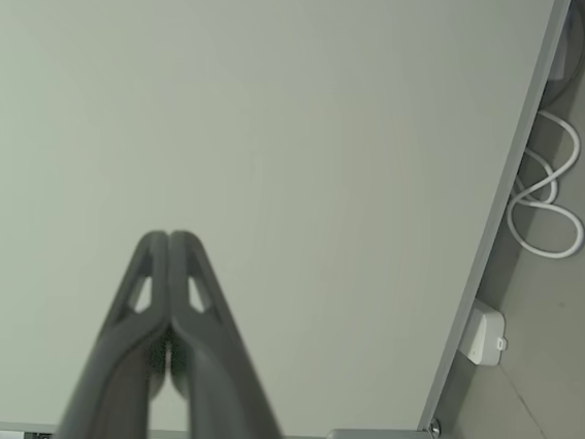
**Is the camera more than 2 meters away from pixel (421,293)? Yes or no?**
No

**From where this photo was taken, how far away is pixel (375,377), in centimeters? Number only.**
93.8

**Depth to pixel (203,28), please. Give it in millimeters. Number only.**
610

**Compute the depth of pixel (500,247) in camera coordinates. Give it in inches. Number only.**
36.3

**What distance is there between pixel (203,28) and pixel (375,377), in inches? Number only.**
25.9

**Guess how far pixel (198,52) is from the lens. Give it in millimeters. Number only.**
621

